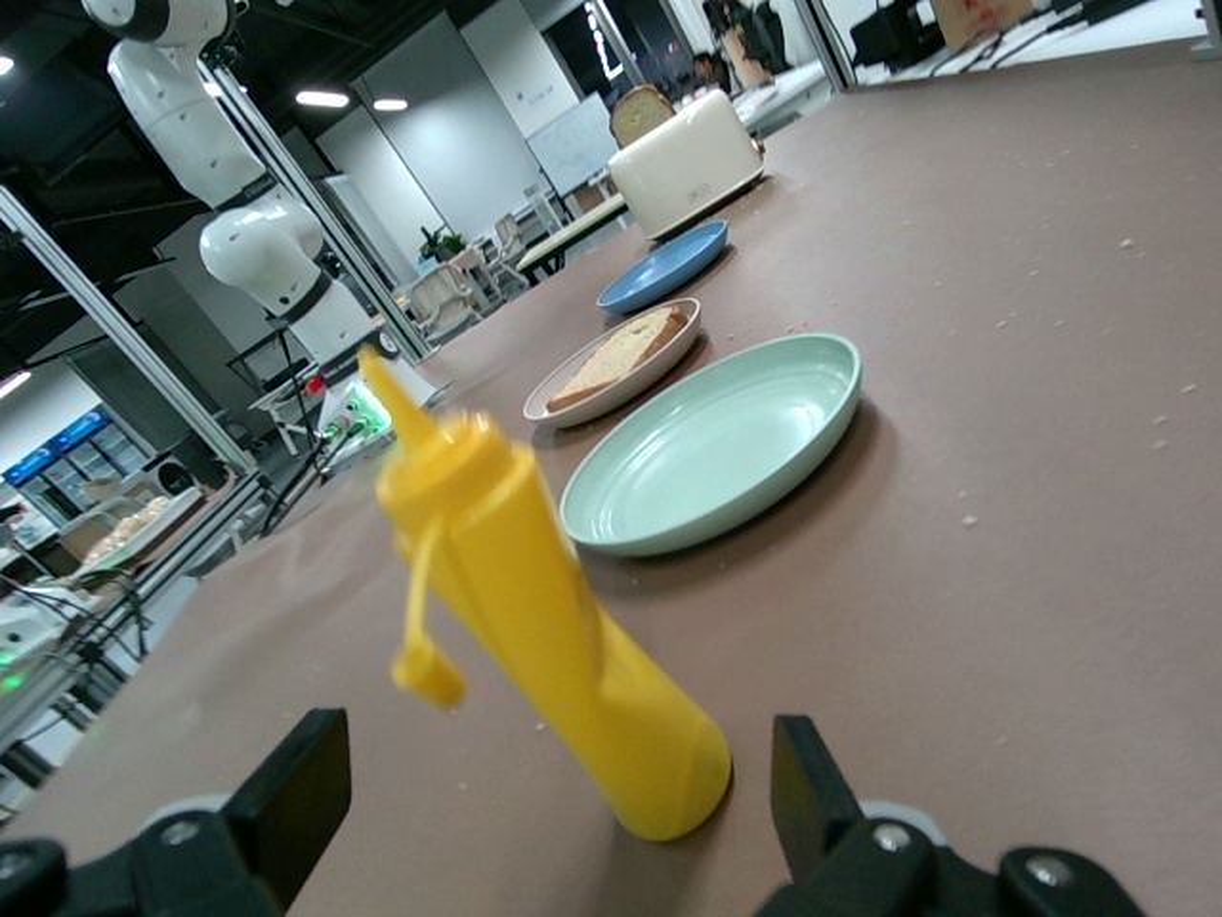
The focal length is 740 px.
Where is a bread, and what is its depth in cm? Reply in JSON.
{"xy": [659, 325], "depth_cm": 71.2}
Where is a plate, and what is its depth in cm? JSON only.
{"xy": [732, 438], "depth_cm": 46.3}
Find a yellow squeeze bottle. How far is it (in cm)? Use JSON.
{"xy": [464, 497], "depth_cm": 19.2}
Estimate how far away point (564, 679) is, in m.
0.214
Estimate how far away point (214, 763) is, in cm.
49.9
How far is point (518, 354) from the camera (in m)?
1.152
